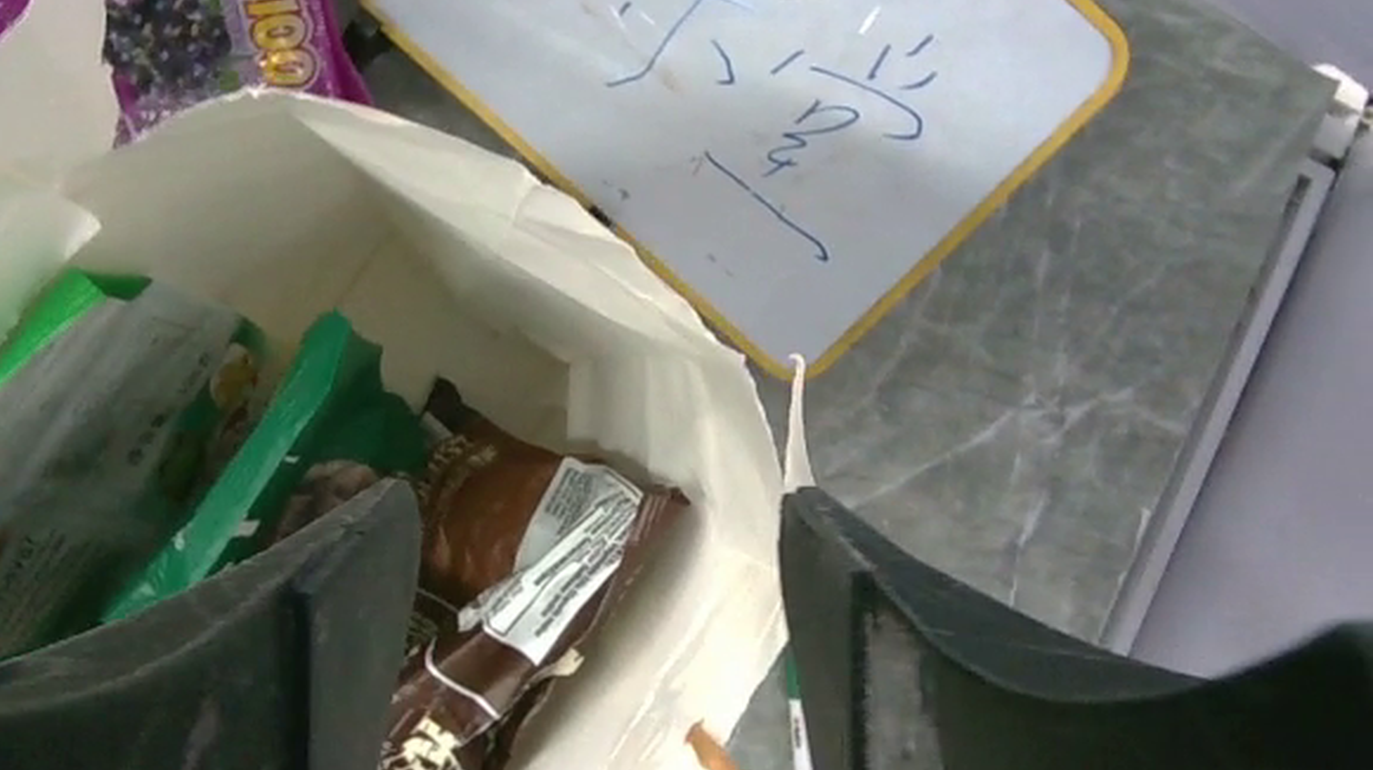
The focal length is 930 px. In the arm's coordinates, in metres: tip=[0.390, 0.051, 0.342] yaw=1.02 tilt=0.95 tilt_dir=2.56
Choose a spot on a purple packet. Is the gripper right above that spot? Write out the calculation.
Purple packet: pixel (220, 8)
Going straight down, the gripper lands at: (596, 462)
Gap right in the picture ≈ -0.178 m
Gap up in the picture ≈ 0.211 m
Picture right, in the arm's axes = (cos(yaw), sin(yaw)) = (cos(1.02), sin(1.02)) = (0.523, 0.852)
Picture up, in the arm's axes = (-sin(yaw), cos(yaw)) = (-0.852, 0.523)
Move = gap right · picture right + gap up · picture up = -0.178 · (0.523, 0.852) + 0.211 · (-0.852, 0.523) = (-0.273, -0.041) m
Goal = tip + move = (0.390, 0.051) + (-0.273, -0.041) = (0.117, 0.010) m
Length of the move = √((-0.273)² + (-0.041)²) = 0.276 m
Lined up (within 0.02 m)? 0.276 ≥ 0.02, so no
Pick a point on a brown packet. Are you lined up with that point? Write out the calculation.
Brown packet: pixel (547, 570)
Going straight down, the gripper lands at: (596, 462)
Gap right in the picture ≈ -0.017 m
Gap up in the picture ≈ -0.030 m
Picture right, in the arm's axes = (cos(yaw), sin(yaw)) = (cos(1.02), sin(1.02)) = (0.523, 0.852)
Picture up, in the arm's axes = (-sin(yaw), cos(yaw)) = (-0.852, 0.523)
Move = gap right · picture right + gap up · picture up = -0.017 · (0.523, 0.852) + (-0.030) · (-0.852, 0.523) = (0.017, -0.030) m
Goal = tip + move = (0.390, 0.051) + (0.017, -0.030) = (0.407, 0.021) m
Length of the move = √(0.017² + (-0.030)²) = 0.034 m
Lined up (within 0.02 m)? 0.034 ≥ 0.02, so no
